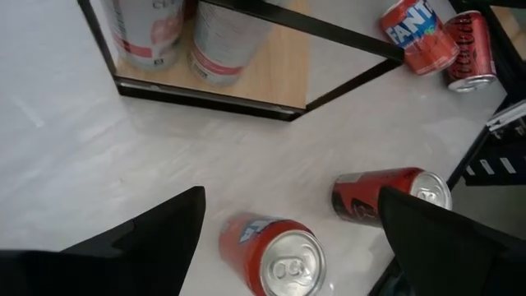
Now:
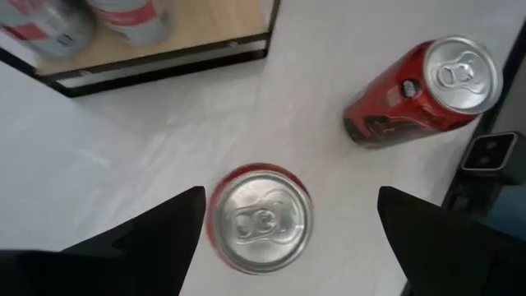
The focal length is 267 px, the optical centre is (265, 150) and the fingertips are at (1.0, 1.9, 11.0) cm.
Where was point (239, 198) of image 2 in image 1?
[281, 248]
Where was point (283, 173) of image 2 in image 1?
[312, 234]
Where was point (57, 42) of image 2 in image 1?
[152, 61]
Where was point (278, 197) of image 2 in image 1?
[306, 252]
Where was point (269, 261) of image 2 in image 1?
out of view
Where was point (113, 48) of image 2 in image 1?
[185, 77]
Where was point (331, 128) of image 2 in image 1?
[321, 194]
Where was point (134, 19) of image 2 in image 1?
[223, 71]
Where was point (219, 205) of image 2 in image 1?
[266, 252]
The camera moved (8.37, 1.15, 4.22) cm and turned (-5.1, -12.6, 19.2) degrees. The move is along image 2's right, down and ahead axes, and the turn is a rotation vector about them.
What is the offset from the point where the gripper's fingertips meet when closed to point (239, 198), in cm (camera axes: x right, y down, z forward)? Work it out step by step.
In image 1: (281, 248)
Lens distortion: small
Corrected for the turn = (281, 248) rotated by (5.1, 12.6, -19.2) degrees = (368, 206)
Disparity in x = 368 - 239 = 129 px
Pixels from centre = 368 - 265 = 103 px
Depth = (focal length * move right - pixels from centre * move ahead) / disparity = (267 * 8.37 - 103 * 4.22) / 129 = (2234.79 - 434.66) / 129 = 1800.13 / 129 = 14.0 cm
Right of the camera = (x - centre x) * depth / focal length = (239 - 265) * 14.0 / 267 = -1.4 cm
Down from the camera = (y - centre y) * depth / focal length = (198 - 150) * 14.0 / 267 = 2.5 cm
Offset = (right, down, depth) - fingertips = (-1.4, 2.5, 14.0) - (1.0, 1.9, 11.0) = (-2.4, 0.6, 3.0) cm
Is that point where the fingertips would close? no
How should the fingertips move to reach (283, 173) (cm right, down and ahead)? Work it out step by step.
In image 1: (312, 234)
Lens distortion: small
Corrected for the turn = (312, 234) rotated by (5.1, 12.6, -19.2) degrees = (396, 183)
Disparity in x = 396 - 283 = 113 px
Pixels from centre = 396 - 265 = 131 px
Depth = (focal length * move right - pixels from centre * move ahead) / disparity = (267 * 8.37 - 131 * 4.22) / 113 = (2234.79 - 552.82) / 113 = 1681.97 / 113 = 14.9 cm
Right of the camera = (x - centre x) * depth / focal length = (283 - 265) * 14.9 / 267 = 1.0 cm
Down from the camera = (y - centre y) * depth / focal length = (173 - 150) * 14.9 / 267 = 1.3 cm
Offset = (right, down, depth) - fingertips = (1.0, 1.3, 14.9) - (1.0, 1.9, 11.0) = (0.0, -0.6, 3.9) cm
Is that point where the fingertips would close? no
